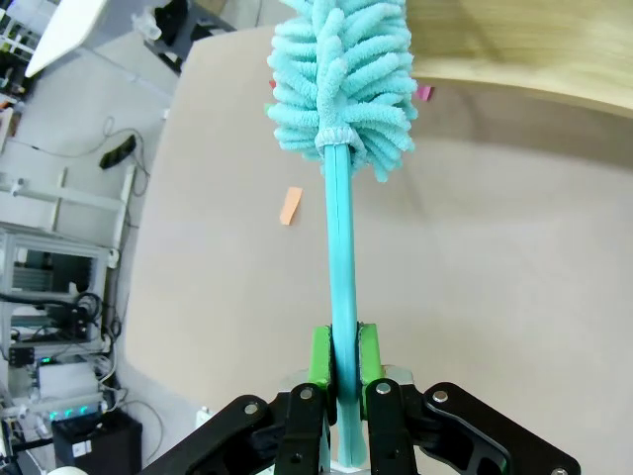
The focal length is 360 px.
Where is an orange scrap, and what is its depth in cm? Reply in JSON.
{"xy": [289, 205], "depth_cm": 45.2}
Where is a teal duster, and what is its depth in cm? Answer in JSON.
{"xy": [341, 79], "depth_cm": 12.4}
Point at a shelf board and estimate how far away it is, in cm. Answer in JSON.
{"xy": [533, 48], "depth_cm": 20.8}
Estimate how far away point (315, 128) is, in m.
0.137
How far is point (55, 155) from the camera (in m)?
2.348
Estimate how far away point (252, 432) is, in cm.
9.3
